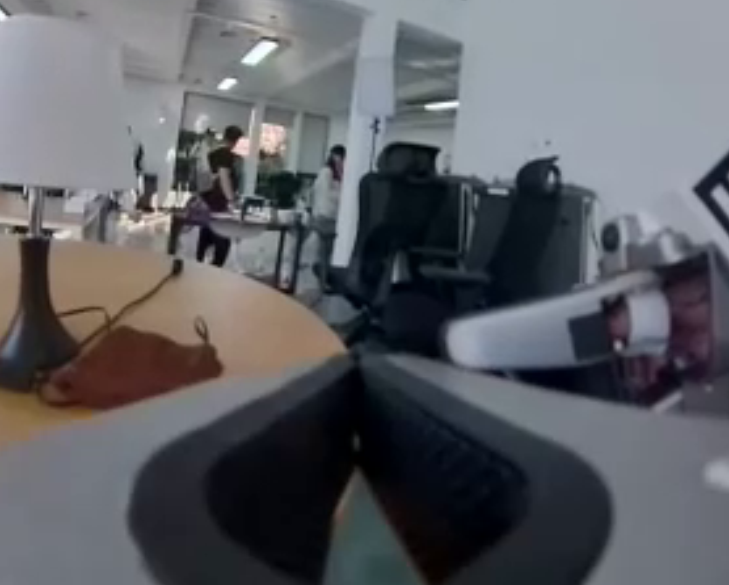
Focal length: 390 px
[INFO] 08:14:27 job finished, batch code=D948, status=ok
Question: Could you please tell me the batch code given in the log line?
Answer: The batch code is D948.

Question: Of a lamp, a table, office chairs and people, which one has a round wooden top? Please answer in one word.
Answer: Table

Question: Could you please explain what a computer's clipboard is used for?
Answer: A clipboard temporarily stores copied or cut data so that it can be pasted elsewhere.

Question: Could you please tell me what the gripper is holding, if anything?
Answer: The gripper does not appear to be holding anything.

Question: distance camera the spot at column 394, row 326
(in feet) A rough figure will do. Write numbers in words.
Answer: five feet

Question: Is the spot at column 179, row 116 at a shallower depth than the spot at column 315, row 59? Answer yes or no.
Answer: no

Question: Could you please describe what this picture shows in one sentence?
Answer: A gripper's dark fingers are in the foreground of an office-like room, with a lamp and a brown pouch-like item on a round wooden table, black office chairs, and people in the background.

Question: Check whether the distance from the camera to the spot at column 423, row 35 exceeds 6 feet. Answer yes or no.
Answer: yes

